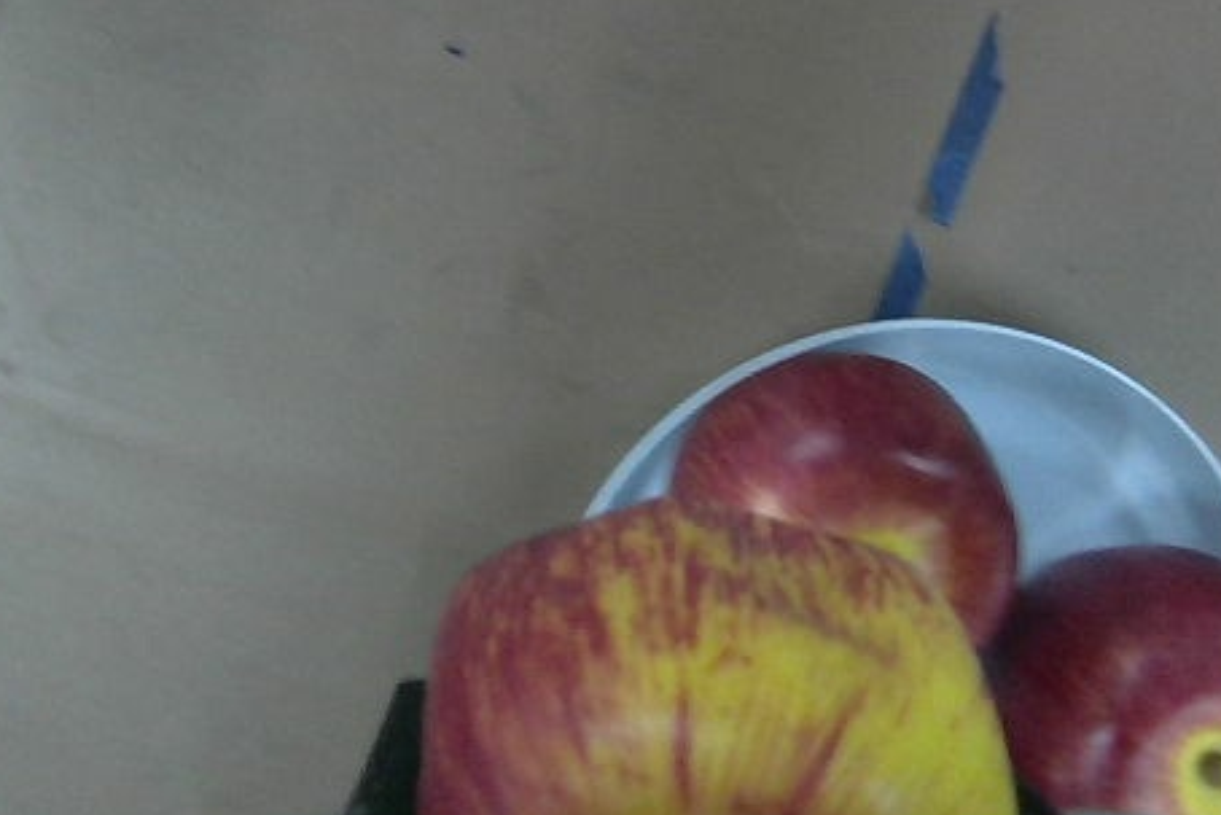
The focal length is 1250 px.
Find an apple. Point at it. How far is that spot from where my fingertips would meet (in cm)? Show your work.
Where the fingertips would meet: at (666, 744), depth: about 16.0 cm
Apple: at (714, 722), depth: about 11.3 cm
Ahead = object depth - fingertip depth = 11.3 - 16.0 = -4.7 cm
Right of the fingertips: about 0.1 cm
Down from the fingertips: about -1.9 cm
Straight-line distance = sqrt(ahead^2 + right^2 + down^2) = sqrt((-4.7)^2 + 0.1^2 + (-1.9)^2) = 5.1 cm
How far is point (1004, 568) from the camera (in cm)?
25.6
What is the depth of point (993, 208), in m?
0.31
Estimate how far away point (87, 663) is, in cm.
32.4
